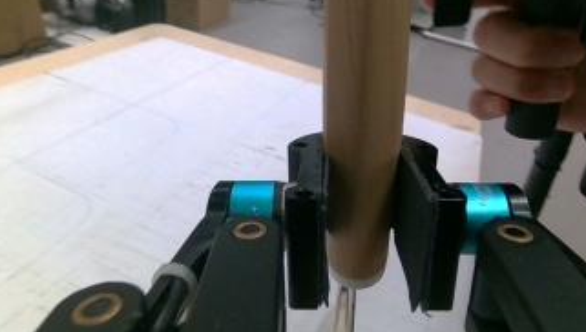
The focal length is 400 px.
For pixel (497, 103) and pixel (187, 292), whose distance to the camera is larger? pixel (497, 103)
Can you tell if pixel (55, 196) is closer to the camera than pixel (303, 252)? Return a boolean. false
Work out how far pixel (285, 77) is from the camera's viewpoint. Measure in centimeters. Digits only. 56.1
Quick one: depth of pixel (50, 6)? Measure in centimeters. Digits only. 218.1
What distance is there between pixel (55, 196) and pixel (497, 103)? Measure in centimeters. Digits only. 31.6
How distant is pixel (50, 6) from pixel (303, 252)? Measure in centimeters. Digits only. 262.6
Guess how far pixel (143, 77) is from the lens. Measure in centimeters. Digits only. 50.4
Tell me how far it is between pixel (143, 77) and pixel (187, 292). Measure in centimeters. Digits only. 48.6
